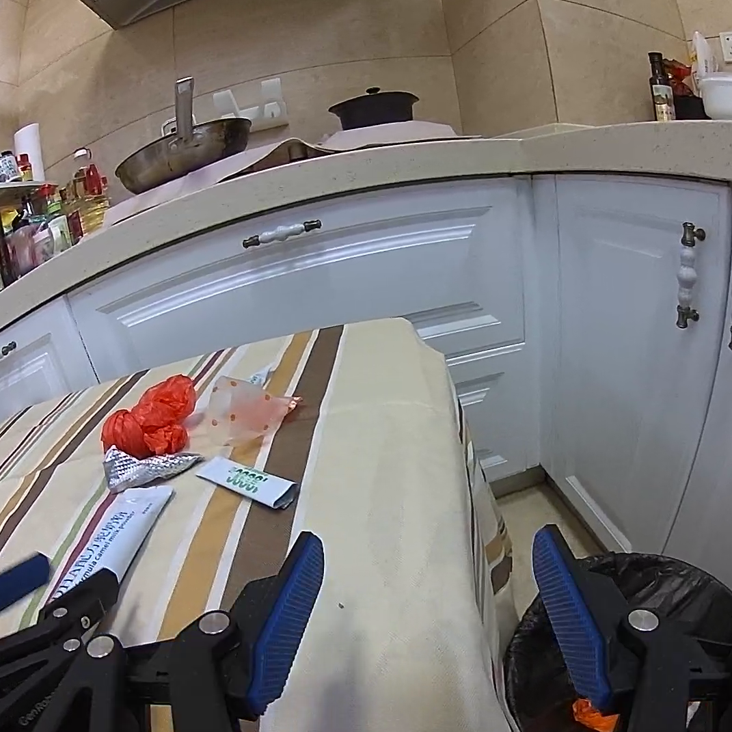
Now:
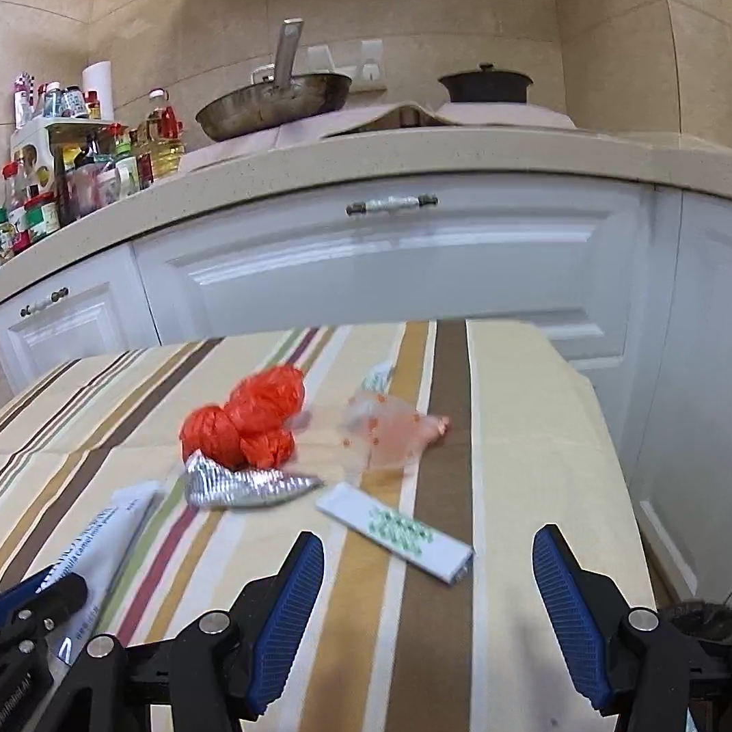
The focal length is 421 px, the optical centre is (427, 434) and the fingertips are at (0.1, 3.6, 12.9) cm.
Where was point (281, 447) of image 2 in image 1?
[174, 436]
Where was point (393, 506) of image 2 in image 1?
[249, 465]
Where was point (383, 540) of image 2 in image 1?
[235, 488]
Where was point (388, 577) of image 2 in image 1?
[237, 512]
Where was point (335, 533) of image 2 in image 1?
[207, 490]
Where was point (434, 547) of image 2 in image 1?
[267, 484]
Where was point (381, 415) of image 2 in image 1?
[238, 399]
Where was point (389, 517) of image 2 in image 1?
[241, 471]
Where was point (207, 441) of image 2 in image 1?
[119, 437]
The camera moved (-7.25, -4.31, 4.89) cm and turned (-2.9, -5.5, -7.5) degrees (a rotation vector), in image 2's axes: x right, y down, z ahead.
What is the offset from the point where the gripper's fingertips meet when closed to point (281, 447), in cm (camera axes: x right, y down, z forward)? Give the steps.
In image 1: (174, 436)
Lens distortion: too large to triangulate
Depth by eye ≈ 24.3 cm
Right of the camera ≈ -8.8 cm
Down from the camera ≈ 0.8 cm
Offset = (right, down, depth) - fingertips = (-8.8, 0.8, 24.3) - (0.1, 3.6, 12.9) = (-8.9, -2.8, 11.4) cm
Between the fingers? no
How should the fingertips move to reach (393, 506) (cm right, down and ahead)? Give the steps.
In image 1: (249, 465)
Lens distortion: too large to triangulate
Depth by eye ≈ 21.7 cm
Right of the camera = (x - centre x) * depth / focal length = (393 - 427) * 21.7 / 421 = -1.8 cm
Down from the camera = (y - centre y) * depth / focal length = (506 - 434) * 21.7 / 421 = 3.7 cm
Offset = (right, down, depth) - fingertips = (-1.8, 3.7, 21.7) - (0.1, 3.6, 12.9) = (-1.9, 0.1, 8.8) cm
Between the fingers? no
